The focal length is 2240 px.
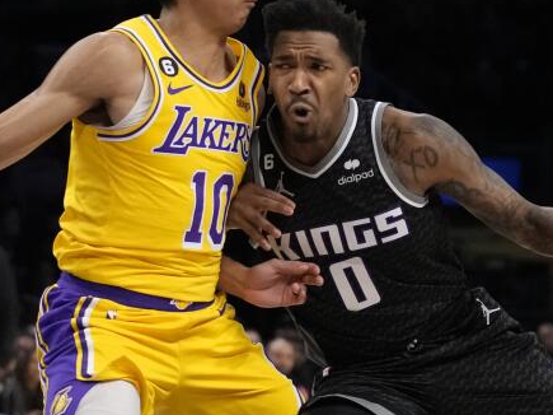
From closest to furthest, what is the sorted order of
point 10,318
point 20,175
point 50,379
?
point 50,379
point 10,318
point 20,175

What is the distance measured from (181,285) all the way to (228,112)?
42 cm

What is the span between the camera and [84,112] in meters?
5.02

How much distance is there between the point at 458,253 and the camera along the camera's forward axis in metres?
5.47

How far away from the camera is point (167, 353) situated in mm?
5066

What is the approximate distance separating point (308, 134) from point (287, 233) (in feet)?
0.80

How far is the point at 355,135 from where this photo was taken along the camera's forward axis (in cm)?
520

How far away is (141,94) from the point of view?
5.03 m

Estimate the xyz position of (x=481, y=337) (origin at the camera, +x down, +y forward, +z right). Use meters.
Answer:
(0.30, 5.21, 0.48)

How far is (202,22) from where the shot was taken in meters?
5.18

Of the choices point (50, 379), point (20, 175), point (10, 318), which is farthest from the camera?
point (20, 175)

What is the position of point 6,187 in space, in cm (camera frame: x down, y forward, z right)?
(-20, 2235, -269)

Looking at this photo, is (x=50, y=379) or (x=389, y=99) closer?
(x=50, y=379)

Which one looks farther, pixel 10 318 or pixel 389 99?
pixel 389 99

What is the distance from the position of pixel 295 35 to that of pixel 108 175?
1.75 ft

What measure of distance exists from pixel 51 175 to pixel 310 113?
17697 mm

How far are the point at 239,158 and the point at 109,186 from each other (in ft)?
1.05

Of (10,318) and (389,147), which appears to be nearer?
(389,147)

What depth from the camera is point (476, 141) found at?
26.1m

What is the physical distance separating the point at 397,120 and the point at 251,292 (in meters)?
0.52

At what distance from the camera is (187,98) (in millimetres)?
5084

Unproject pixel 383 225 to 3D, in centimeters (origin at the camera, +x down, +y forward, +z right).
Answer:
(4, 516, 25)

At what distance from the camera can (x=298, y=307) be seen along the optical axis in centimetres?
528
